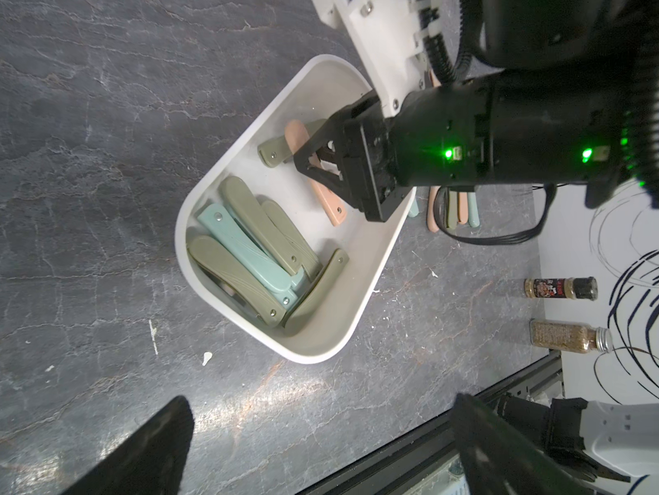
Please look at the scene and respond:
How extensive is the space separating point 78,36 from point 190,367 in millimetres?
250

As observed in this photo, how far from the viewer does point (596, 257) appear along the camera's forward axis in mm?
623

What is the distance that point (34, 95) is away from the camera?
18.2 centimetres

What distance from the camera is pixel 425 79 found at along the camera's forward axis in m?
0.191

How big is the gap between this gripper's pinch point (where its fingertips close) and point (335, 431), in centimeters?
24.2

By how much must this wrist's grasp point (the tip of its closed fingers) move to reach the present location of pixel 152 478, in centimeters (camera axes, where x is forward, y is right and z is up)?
(-2.2, -4.5, -0.7)

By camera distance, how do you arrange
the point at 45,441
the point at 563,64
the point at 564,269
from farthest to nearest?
the point at 564,269 → the point at 45,441 → the point at 563,64

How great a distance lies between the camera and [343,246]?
1.061 ft

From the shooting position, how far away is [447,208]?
0.450 meters

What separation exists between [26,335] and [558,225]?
0.893 meters

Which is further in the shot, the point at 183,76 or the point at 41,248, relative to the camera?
the point at 183,76

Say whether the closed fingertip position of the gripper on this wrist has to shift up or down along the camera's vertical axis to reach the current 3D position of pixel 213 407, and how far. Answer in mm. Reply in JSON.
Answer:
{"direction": "down", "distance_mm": 75}

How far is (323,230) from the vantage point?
1.023ft

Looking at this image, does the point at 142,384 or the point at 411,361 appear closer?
the point at 142,384

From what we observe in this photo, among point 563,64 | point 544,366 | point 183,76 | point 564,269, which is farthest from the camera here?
point 564,269

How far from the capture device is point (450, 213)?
44.9cm

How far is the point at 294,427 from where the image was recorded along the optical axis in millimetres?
269

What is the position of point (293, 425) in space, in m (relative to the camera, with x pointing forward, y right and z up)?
(0.269, -0.036, -0.164)

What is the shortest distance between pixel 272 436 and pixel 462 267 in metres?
0.372

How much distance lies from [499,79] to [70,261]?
0.282 meters

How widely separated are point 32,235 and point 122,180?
0.063 m

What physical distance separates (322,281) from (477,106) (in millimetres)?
187

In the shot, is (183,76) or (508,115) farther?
(183,76)

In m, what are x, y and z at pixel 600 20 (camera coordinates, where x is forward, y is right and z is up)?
(0.099, 0.092, 0.073)

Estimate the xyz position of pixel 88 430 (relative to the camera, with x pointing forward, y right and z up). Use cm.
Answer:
(18.2, -16.5, -11.8)

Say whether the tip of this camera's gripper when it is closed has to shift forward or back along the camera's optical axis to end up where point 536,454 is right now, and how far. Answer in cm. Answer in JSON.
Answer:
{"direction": "back", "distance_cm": 2.8}

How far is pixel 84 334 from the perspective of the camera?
18.5 cm
